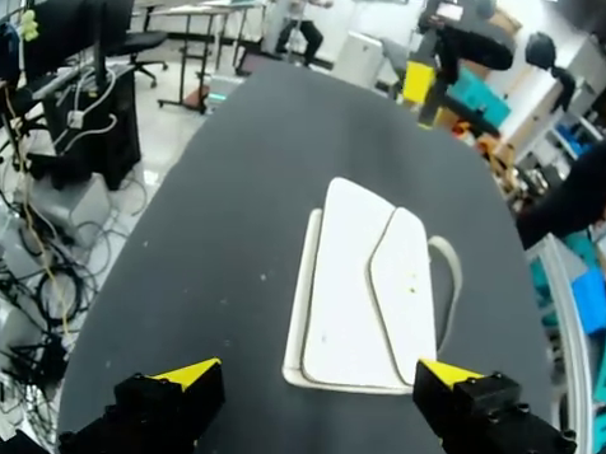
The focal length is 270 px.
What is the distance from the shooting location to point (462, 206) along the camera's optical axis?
46.5 cm

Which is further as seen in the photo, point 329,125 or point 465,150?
point 465,150

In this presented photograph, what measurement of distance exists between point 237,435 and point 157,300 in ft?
0.443

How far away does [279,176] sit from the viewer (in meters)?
0.349

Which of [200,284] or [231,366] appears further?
[200,284]

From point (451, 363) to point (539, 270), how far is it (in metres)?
1.928

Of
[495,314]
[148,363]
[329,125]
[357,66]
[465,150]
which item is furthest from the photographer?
[357,66]

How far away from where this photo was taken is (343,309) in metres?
0.201

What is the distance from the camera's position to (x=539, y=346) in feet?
1.041

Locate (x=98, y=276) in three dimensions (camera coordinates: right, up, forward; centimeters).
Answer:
(-77.6, -15.5, 79.5)

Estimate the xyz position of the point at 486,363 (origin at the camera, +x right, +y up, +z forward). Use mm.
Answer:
(248, -176, 267)

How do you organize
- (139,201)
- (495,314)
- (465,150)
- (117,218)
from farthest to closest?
1. (139,201)
2. (117,218)
3. (465,150)
4. (495,314)

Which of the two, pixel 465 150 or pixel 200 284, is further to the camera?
pixel 465 150

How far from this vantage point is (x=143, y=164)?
4.141 feet

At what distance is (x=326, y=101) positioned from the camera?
0.540 m

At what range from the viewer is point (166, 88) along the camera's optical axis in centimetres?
180.6

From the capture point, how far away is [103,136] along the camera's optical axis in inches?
34.35

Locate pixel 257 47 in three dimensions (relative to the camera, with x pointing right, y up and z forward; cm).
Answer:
(-33.6, 130.0, 161.4)

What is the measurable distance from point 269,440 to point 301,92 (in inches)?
23.34

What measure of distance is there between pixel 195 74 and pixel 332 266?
2.483m

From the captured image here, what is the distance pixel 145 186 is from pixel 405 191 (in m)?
1.216

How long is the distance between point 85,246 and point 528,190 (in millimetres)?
2661

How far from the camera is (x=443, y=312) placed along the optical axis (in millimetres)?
295
